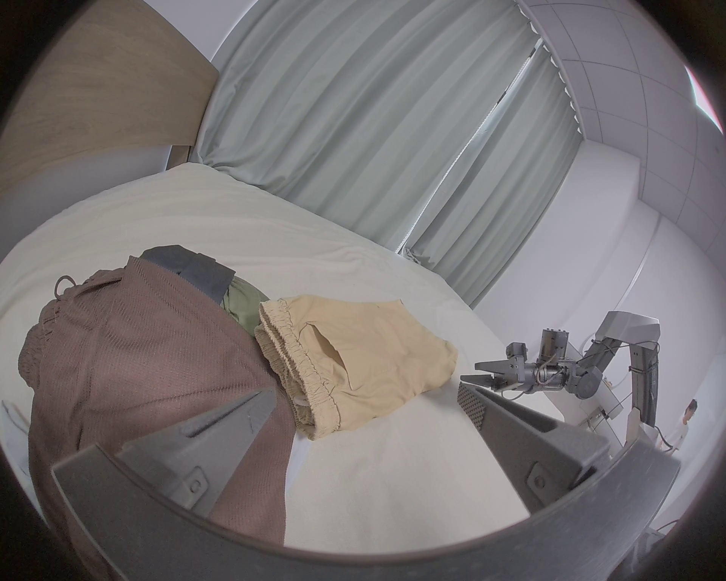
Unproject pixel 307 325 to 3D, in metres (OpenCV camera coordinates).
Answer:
(-0.076, 0.048, 0.262)

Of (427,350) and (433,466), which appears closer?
(433,466)

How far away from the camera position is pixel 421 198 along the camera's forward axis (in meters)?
1.23

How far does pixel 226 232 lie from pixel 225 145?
74.8 cm

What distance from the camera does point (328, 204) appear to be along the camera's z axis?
43.93 inches

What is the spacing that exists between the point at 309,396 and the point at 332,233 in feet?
2.78

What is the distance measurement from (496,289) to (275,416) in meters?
2.43

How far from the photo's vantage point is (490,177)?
121.6 centimetres

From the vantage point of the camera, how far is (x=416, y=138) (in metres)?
0.97

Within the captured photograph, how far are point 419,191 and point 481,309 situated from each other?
160.2cm

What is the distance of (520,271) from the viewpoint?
179.4 centimetres

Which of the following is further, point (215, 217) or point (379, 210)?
point (379, 210)

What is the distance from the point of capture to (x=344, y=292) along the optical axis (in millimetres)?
503

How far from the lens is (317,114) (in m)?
0.77

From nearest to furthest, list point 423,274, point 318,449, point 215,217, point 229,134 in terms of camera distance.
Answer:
point 318,449 < point 215,217 < point 229,134 < point 423,274

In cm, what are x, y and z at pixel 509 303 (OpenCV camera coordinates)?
(161.6, 13.9, 186.2)

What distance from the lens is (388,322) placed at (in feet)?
1.62

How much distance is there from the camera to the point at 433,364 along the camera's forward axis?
399mm

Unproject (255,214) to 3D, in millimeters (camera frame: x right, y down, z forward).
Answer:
(-369, -262, 596)

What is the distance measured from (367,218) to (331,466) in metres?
1.26

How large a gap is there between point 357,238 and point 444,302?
24.04 inches

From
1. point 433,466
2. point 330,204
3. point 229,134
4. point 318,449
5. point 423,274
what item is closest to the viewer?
point 318,449

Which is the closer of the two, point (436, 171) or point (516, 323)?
point (436, 171)
